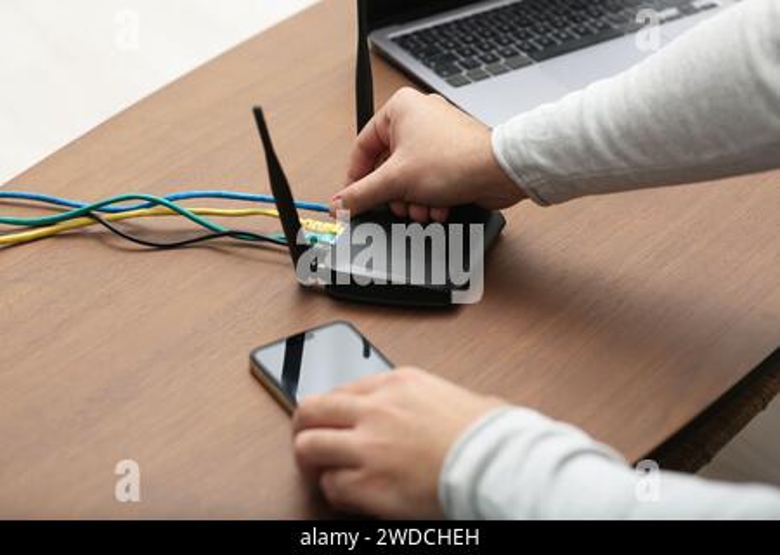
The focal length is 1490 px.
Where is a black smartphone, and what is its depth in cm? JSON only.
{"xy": [316, 363], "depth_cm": 102.4}
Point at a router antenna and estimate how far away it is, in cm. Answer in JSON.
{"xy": [281, 191], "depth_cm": 105.6}
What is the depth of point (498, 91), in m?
1.279
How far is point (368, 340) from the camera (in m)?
1.051
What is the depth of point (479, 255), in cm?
109.9
